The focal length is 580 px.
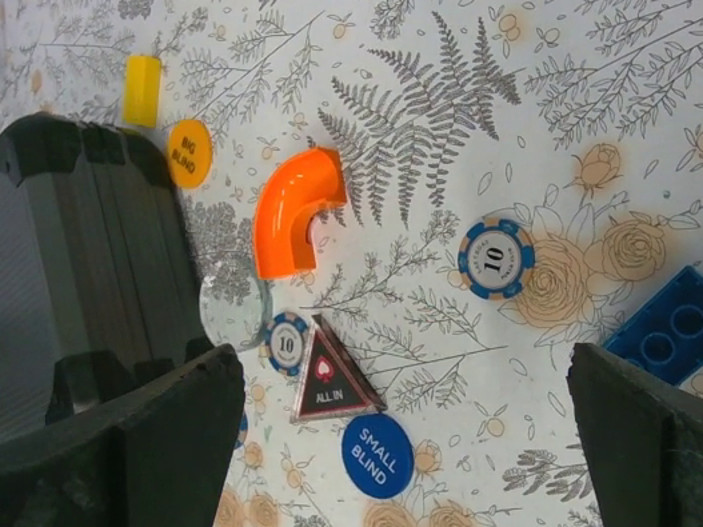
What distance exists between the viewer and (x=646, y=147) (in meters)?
0.232

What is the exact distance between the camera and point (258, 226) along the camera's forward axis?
35.2 cm

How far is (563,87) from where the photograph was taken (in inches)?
10.03

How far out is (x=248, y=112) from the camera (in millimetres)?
389

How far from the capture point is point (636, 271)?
0.771ft

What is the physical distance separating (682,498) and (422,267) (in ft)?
0.737

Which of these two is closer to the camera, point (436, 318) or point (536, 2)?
point (536, 2)

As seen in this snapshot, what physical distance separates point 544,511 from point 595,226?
13.7 centimetres

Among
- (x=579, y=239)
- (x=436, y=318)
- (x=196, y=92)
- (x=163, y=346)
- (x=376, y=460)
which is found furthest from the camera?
(x=196, y=92)

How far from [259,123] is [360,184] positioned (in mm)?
95

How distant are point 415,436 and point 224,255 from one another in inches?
7.26

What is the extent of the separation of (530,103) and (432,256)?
0.293 feet

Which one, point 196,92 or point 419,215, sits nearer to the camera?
point 419,215

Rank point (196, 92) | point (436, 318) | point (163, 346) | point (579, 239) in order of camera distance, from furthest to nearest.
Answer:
point (196, 92), point (163, 346), point (436, 318), point (579, 239)

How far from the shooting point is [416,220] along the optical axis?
1.005ft

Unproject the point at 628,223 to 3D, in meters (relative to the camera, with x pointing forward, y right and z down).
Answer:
(0.237, 0.119, -0.017)

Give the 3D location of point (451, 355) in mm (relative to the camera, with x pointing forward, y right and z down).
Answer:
(293, 52, 48)

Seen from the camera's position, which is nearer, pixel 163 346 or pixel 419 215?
pixel 419 215

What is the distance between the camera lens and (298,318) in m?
0.364

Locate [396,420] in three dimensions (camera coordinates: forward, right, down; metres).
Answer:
(0.316, 0.026, 0.087)

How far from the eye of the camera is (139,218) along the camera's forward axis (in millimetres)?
402

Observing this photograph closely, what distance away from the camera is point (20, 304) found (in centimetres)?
37.3

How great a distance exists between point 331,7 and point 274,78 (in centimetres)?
5.8
